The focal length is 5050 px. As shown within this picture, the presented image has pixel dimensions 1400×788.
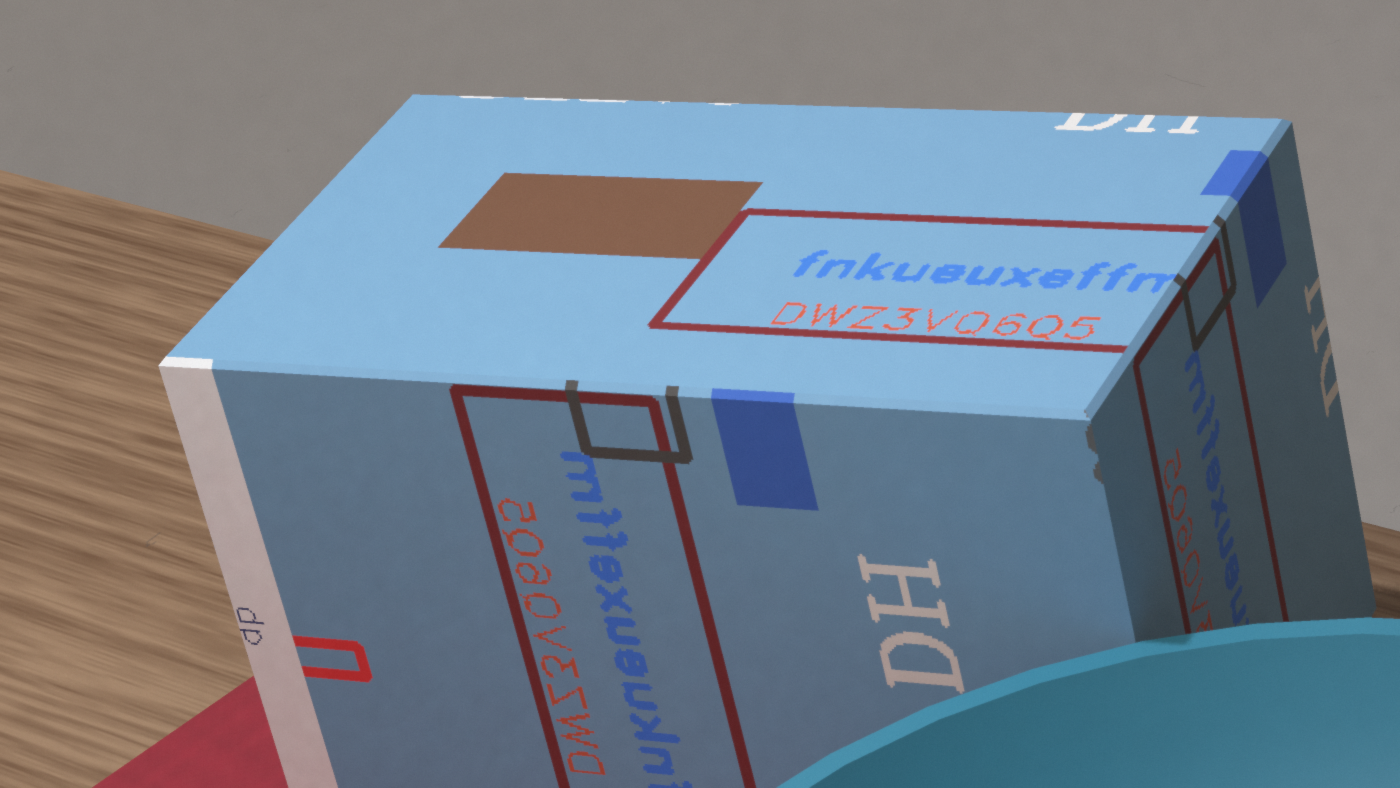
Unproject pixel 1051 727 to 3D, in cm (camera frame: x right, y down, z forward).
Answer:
(3.8, 3.6, 54.0)

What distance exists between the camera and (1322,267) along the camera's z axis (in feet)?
7.852

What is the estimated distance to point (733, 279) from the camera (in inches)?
22.43

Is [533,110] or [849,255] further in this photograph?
[533,110]

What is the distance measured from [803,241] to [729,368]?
0.089ft

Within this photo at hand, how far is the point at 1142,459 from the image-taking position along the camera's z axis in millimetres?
542

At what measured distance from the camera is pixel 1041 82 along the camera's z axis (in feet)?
8.590

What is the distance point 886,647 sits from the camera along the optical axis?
55.8cm

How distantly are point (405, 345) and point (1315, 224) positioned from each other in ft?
6.194

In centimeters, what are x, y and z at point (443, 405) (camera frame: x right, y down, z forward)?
(-2.9, 0.1, 56.7)

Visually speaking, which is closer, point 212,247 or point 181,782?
point 181,782

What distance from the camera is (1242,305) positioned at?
56.5 centimetres

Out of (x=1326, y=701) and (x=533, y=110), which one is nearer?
(x=1326, y=701)

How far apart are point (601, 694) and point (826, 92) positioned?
6.857 ft

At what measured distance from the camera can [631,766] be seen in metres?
0.586

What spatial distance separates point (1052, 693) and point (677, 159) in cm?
9.3

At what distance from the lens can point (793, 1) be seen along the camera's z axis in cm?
276.4
